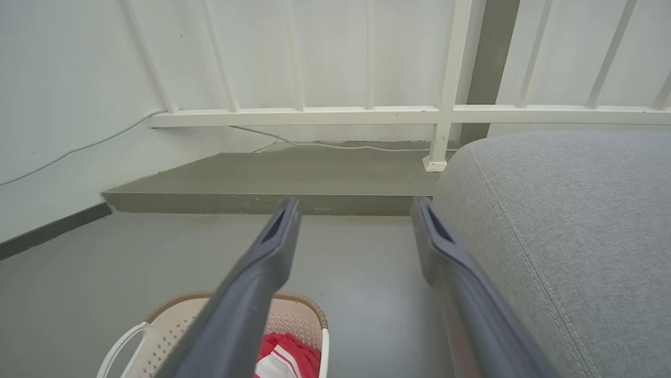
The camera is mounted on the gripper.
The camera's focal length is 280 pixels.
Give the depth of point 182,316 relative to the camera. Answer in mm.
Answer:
452 mm
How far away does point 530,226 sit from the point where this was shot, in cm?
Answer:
28 cm
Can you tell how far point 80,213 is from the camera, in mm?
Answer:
825 mm
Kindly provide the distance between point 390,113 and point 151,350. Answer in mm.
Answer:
693 mm
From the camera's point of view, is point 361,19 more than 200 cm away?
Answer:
no
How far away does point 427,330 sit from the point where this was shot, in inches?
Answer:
20 in
